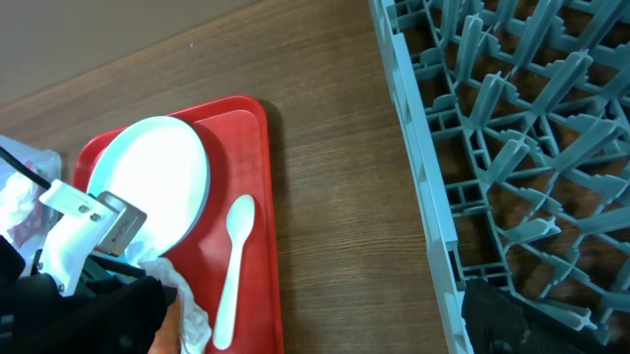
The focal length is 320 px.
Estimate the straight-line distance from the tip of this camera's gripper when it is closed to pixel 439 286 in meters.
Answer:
0.190

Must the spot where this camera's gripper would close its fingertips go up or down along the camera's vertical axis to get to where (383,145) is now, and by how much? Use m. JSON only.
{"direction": "up", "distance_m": 0.067}

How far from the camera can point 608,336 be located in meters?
0.231

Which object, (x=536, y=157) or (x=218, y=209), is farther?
(x=218, y=209)

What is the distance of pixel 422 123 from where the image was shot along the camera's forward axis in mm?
218

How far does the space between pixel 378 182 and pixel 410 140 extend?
68 millimetres

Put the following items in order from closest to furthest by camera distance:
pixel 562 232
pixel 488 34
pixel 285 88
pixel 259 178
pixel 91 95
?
pixel 562 232, pixel 488 34, pixel 259 178, pixel 285 88, pixel 91 95

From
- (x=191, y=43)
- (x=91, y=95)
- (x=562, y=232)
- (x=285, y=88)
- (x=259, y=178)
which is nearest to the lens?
(x=562, y=232)

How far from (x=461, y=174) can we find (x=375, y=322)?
15.5 centimetres

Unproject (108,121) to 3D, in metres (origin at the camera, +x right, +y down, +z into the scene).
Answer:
(-0.300, -0.081, 0.469)

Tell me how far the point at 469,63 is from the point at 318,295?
0.829ft

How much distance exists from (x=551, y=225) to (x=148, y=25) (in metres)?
0.524

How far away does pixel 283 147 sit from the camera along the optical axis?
1.191 feet

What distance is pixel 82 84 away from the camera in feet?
1.688

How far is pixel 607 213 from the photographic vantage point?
0.219 metres

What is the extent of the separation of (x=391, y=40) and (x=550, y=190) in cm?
17.5

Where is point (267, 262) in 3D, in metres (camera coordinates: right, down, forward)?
(-0.045, 0.088, 0.327)

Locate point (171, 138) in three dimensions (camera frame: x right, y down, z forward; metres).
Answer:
(-0.179, -0.049, 0.410)

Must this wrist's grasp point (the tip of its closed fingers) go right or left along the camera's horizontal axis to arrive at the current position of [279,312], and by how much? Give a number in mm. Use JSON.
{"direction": "left", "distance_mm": 30}

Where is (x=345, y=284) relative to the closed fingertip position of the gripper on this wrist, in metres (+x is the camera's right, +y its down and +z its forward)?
(0.032, 0.068, 0.206)

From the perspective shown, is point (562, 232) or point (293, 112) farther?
point (293, 112)

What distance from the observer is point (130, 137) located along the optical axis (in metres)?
0.422

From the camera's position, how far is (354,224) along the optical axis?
0.314 m

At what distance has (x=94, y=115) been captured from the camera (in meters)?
0.483

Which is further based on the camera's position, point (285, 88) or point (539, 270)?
point (285, 88)

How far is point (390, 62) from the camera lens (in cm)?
28.6

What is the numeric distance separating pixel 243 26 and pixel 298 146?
0.674 ft
